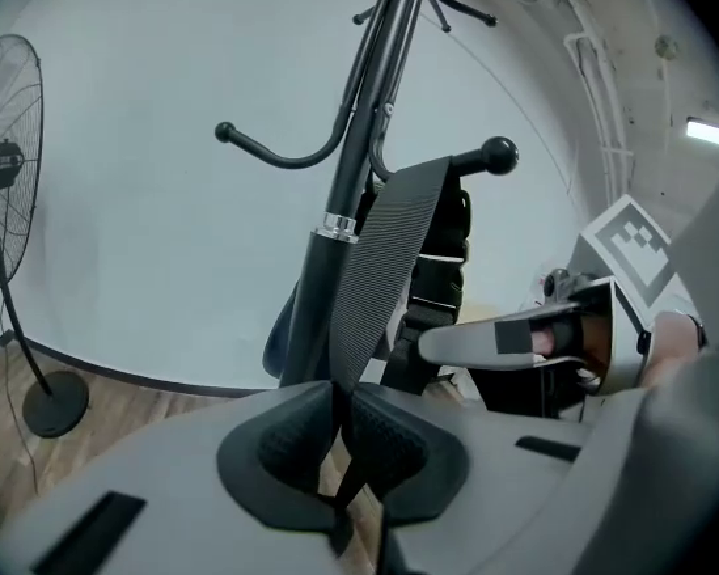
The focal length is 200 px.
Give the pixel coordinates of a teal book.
I'd need a view that shows the teal book, and this one doesn't.
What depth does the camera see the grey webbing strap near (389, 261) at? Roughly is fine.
Depth: 11 centimeters.
